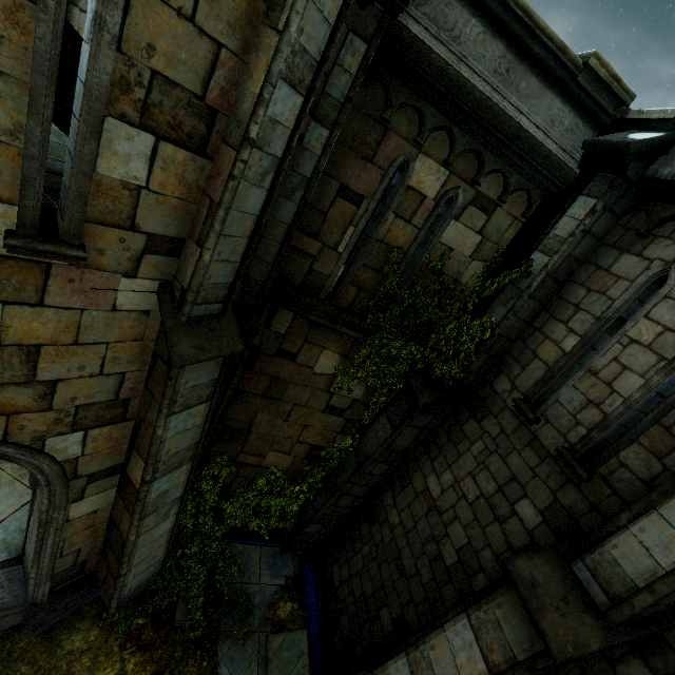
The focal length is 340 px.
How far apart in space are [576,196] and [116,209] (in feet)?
19.5

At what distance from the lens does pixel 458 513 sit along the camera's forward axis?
5.46 metres

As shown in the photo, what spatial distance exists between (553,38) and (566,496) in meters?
5.71

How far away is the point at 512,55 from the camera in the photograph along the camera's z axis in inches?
170

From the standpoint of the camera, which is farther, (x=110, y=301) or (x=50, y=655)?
(x=50, y=655)

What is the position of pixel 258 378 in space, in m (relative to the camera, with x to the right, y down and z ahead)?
(-1.45, 0.75, 6.23)

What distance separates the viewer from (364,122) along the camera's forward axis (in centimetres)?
453

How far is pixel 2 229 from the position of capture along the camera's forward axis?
2629mm

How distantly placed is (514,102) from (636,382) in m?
3.94

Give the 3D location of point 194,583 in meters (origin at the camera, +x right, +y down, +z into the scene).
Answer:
(-2.76, 4.75, 6.51)

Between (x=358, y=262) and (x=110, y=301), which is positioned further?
(x=358, y=262)

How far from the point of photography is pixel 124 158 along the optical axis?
2807mm

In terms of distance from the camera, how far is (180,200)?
3328 mm

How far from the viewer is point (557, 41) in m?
4.19

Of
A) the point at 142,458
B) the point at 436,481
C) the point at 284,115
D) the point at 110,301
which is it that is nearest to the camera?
the point at 284,115

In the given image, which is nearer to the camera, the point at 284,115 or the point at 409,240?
the point at 284,115

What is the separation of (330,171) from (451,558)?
6.09m

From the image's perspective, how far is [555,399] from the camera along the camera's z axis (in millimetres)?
4793

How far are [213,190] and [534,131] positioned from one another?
440cm

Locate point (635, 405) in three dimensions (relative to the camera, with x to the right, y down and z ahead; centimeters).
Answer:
(353, 81, 400)

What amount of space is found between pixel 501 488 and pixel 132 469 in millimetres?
5380

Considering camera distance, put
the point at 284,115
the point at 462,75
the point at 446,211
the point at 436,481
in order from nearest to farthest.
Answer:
the point at 284,115, the point at 462,75, the point at 446,211, the point at 436,481

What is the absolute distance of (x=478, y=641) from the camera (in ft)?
12.6
